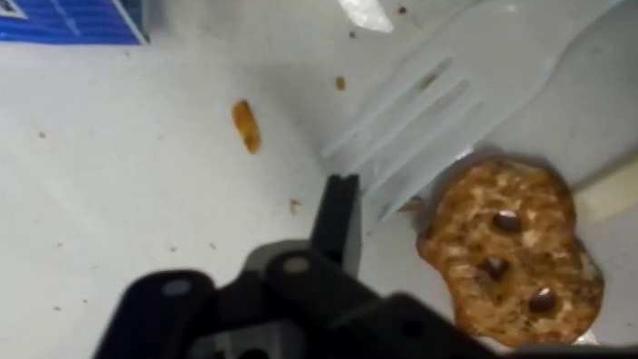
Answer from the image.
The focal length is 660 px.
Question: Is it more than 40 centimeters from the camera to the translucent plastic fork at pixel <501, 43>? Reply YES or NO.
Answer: NO.

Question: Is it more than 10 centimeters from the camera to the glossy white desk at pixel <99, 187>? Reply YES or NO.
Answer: YES.

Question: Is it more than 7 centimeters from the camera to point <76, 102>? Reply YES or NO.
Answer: YES.

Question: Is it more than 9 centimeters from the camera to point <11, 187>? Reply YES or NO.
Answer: YES.

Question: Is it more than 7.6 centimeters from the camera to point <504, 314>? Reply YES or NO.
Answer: YES.

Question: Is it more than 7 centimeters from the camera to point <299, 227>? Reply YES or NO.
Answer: YES.

